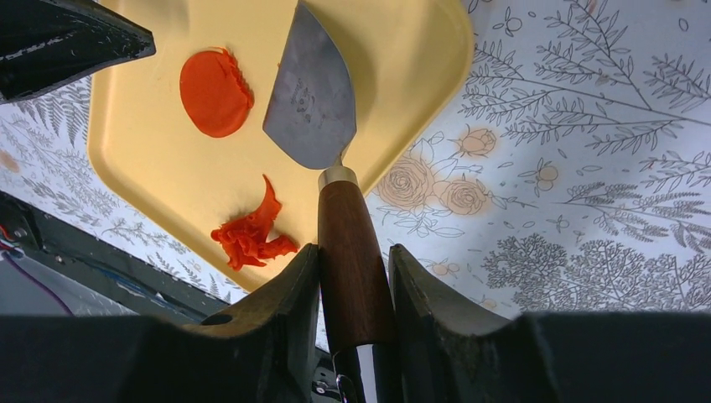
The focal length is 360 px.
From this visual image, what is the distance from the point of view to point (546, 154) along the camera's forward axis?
0.207 m

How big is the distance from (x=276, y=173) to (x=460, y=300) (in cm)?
21.8

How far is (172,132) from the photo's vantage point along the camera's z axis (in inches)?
11.60

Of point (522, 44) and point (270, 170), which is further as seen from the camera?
point (270, 170)

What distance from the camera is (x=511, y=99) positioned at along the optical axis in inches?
7.79

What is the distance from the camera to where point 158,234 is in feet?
1.265

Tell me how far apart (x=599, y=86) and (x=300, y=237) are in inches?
9.07

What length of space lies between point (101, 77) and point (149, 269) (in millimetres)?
234

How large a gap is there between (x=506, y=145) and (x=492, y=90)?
1.33 inches

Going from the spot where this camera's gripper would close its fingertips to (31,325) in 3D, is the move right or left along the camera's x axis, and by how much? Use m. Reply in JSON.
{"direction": "left", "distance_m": 0.030}

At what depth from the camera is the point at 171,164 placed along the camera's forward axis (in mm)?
315

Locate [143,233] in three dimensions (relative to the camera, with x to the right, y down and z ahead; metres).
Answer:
(-0.236, 0.031, 0.394)

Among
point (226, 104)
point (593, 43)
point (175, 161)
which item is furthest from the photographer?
point (175, 161)

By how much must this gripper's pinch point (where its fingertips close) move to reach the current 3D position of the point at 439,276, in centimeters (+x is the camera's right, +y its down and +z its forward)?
(6.4, 3.7, 13.3)

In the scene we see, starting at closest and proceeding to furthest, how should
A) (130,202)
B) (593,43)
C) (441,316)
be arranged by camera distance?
(441,316)
(593,43)
(130,202)

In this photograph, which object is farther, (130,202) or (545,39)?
(130,202)

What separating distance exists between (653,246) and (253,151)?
27.1cm

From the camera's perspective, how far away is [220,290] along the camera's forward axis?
0.403m

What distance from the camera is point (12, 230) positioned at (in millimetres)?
486

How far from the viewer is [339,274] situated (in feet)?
0.399

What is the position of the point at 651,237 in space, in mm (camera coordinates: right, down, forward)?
(172, 19, 211)

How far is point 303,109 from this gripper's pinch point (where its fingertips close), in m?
0.109

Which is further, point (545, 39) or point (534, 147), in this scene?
point (534, 147)

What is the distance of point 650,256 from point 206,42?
31.2cm

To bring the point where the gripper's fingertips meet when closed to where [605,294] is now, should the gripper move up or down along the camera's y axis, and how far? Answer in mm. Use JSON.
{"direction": "down", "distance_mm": 41}

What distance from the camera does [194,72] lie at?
0.253m

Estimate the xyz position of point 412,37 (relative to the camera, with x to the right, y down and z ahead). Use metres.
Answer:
(0.029, -0.091, 0.197)
